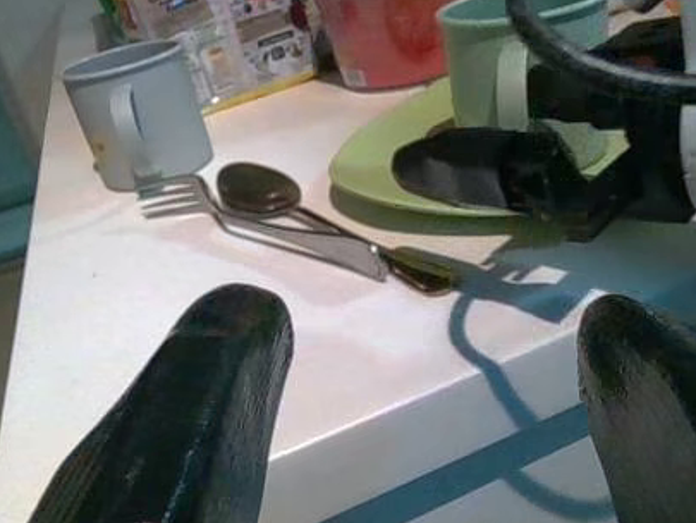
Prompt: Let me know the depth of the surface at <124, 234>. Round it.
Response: It's roughly 41 centimeters from the lens.

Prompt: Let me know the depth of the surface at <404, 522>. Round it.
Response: It's roughly 26 centimeters from the lens.

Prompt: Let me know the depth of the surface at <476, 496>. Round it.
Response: It's roughly 27 centimeters from the lens.

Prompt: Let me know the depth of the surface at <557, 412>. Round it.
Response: It's roughly 26 centimeters from the lens.

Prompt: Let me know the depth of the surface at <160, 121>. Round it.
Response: It's roughly 45 centimeters from the lens.

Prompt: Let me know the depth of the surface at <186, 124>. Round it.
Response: It's roughly 46 centimeters from the lens.

